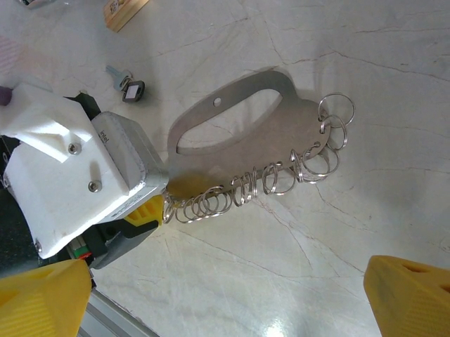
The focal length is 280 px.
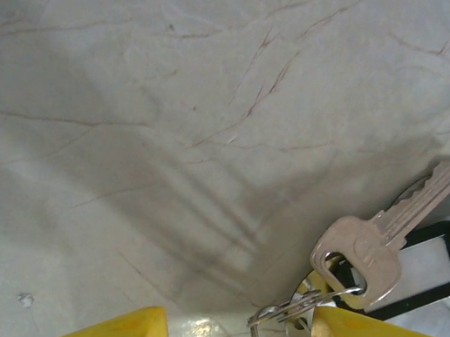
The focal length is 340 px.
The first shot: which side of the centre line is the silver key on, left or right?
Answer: left
